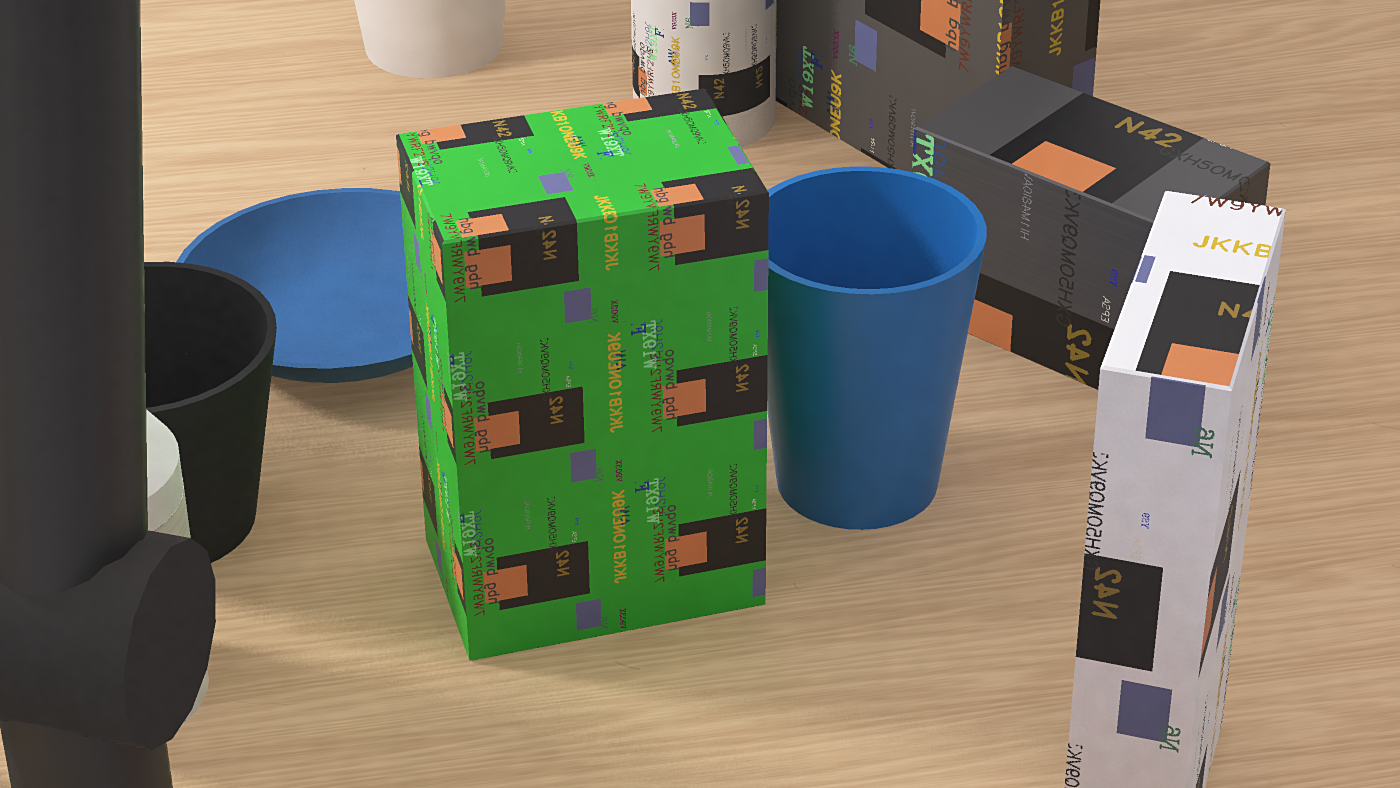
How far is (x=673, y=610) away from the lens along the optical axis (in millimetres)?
971

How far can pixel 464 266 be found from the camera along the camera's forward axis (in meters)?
0.875

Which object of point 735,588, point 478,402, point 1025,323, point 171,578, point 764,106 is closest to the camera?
point 171,578

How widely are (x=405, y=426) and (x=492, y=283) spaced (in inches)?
7.73

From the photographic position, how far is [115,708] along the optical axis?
0.718 m

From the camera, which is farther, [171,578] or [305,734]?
[305,734]

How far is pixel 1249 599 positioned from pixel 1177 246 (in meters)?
0.212

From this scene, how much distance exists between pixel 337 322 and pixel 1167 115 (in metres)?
0.369

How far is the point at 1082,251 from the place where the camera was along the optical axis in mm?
1056

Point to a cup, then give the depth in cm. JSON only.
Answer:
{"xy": [866, 346], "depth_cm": 96.1}

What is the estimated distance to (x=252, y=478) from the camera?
999 millimetres

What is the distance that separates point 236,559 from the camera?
1004 mm

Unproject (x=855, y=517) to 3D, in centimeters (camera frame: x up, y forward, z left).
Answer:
(-4.2, 101.1, -5.3)

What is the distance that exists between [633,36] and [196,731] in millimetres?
404

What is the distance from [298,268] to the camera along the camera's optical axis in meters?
1.142

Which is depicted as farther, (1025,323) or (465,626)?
(1025,323)

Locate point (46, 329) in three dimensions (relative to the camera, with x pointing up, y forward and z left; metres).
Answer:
(0.015, 0.693, 0.152)

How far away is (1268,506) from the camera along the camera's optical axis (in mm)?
1024
